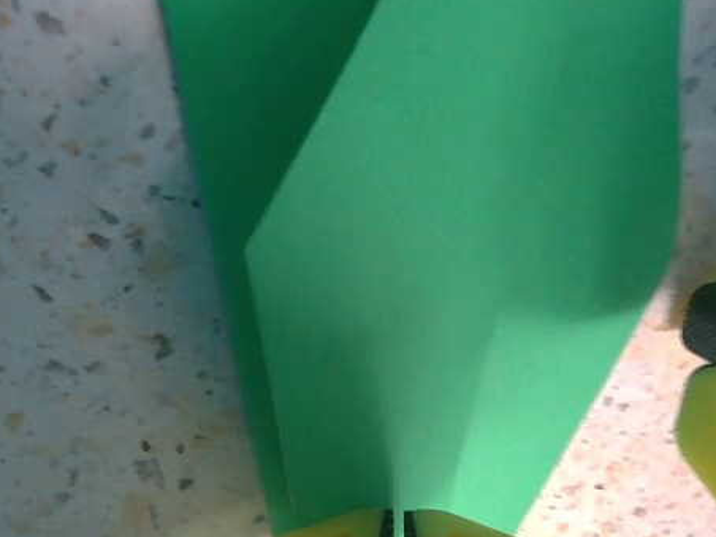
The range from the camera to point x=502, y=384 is 11.4 centimetres.
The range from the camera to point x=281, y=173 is 8.6 centimetres.
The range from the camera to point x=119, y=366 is 8.0 centimetres.
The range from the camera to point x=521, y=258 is 11.0 centimetres.
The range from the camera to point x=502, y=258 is 10.8 centimetres.
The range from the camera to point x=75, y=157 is 7.3 centimetres.
